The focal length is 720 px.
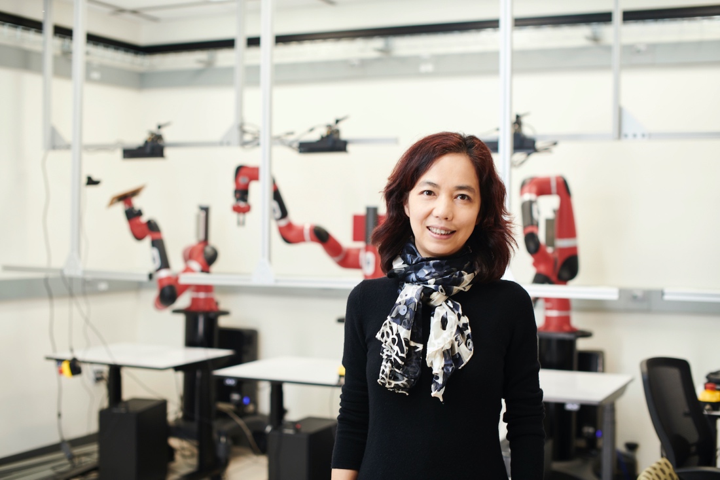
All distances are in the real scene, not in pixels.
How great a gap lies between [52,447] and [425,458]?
397 centimetres

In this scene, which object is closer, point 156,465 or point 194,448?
point 156,465

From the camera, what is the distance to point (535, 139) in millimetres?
2934

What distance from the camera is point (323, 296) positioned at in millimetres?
4699

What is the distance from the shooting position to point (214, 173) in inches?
197

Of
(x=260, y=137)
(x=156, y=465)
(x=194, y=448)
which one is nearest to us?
(x=260, y=137)

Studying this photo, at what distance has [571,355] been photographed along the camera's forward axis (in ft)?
12.1

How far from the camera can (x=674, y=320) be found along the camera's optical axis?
3939mm

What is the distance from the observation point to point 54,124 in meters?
4.67

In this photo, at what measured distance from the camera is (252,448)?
4574 millimetres

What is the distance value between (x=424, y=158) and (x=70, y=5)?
168 inches

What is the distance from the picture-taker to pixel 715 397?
2.94 meters

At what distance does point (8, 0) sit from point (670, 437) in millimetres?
4248

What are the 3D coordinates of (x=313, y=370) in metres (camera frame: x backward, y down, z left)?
(-3.61, 0.66, 0.24)

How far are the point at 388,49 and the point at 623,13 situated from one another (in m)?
1.40

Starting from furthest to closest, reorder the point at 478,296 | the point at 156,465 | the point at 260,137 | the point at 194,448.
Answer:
the point at 194,448, the point at 156,465, the point at 260,137, the point at 478,296

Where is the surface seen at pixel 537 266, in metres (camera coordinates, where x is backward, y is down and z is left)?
(-3.69, 0.14, -0.91)

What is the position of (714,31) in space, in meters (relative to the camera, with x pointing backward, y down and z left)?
(-3.82, -1.11, -1.89)

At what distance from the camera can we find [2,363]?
4258 mm

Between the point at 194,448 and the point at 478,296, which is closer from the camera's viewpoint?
the point at 478,296

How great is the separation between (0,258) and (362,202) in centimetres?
223

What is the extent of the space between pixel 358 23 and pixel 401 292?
365 cm
